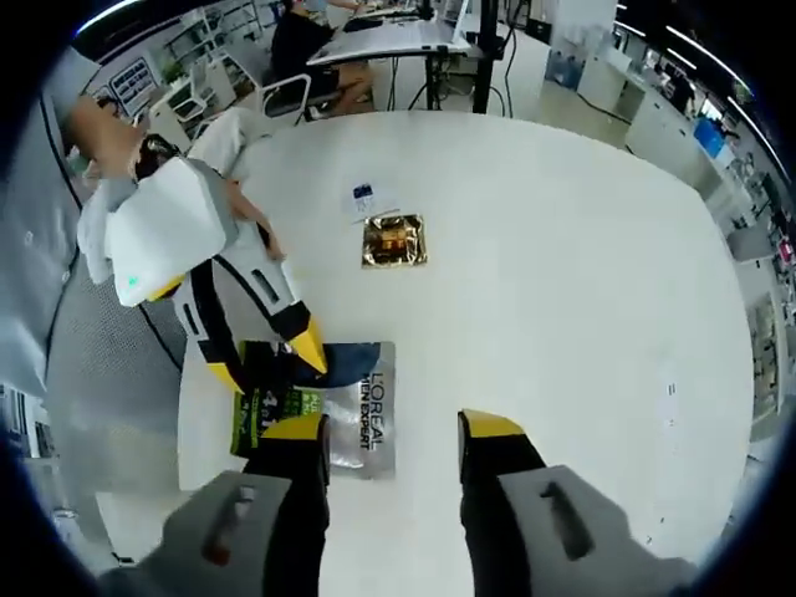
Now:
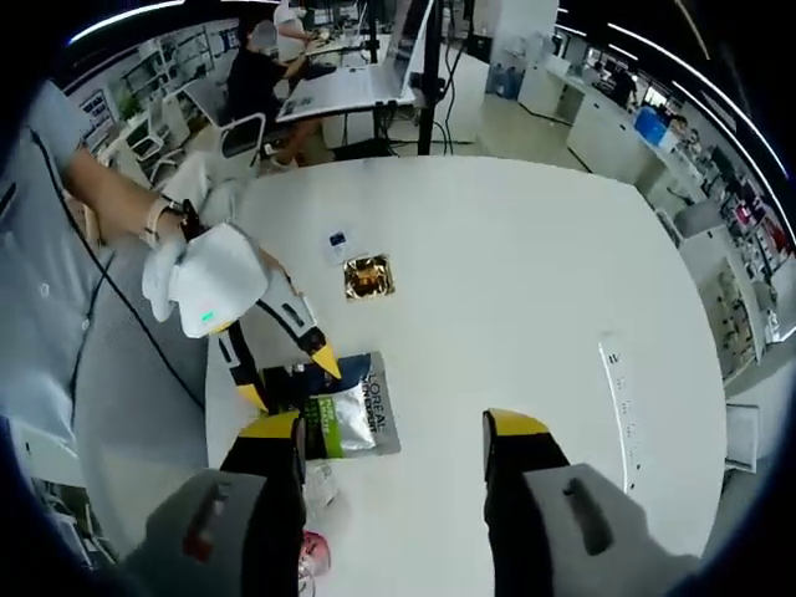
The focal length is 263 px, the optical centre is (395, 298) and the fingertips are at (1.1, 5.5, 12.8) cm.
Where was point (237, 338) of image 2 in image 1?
[205, 305]
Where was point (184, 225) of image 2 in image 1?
[138, 163]
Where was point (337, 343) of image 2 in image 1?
[339, 324]
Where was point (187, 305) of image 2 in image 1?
[117, 264]
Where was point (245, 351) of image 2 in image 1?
[219, 321]
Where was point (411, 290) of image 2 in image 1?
[443, 262]
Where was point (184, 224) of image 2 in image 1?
[138, 161]
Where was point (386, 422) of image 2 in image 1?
[383, 438]
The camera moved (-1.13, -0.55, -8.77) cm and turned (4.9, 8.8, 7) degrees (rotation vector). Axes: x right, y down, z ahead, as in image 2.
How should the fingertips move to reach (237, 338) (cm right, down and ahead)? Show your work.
Same point in image 1: (205, 305)
Lens distortion: too large to triangulate
Depth by eye ≈ 22.6 cm
Right of the camera ≈ -15.8 cm
Down from the camera ≈ 4.0 cm
Offset = (right, down, depth) - fingertips = (-15.8, 4.0, 22.6) - (1.1, 5.5, 12.8) = (-16.9, -1.5, 9.8) cm
Would the fingertips close on that exact spot? no
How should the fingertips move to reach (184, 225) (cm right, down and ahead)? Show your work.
Same point in image 1: (138, 163)
Lens distortion: too large to triangulate
Depth by eye ≈ 13.8 cm
Right of the camera ≈ -15.1 cm
Down from the camera ≈ -5.2 cm
Offset = (right, down, depth) - fingertips = (-15.1, -5.2, 13.8) - (1.1, 5.5, 12.8) = (-16.2, -10.7, 1.0) cm
Would the fingertips close on that exact spot? no
